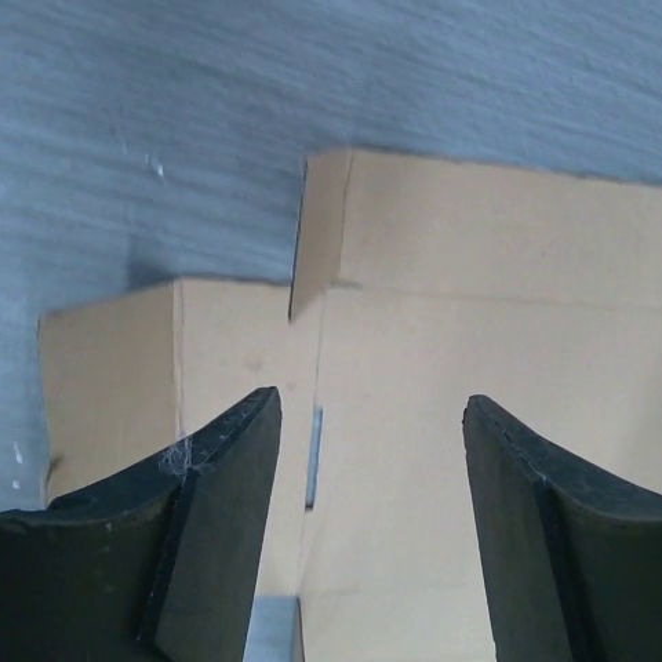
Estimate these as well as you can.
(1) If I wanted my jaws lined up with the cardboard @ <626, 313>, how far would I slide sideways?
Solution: Right: 5.1 inches.
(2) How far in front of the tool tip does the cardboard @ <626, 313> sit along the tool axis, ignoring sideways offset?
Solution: 3.9 inches.
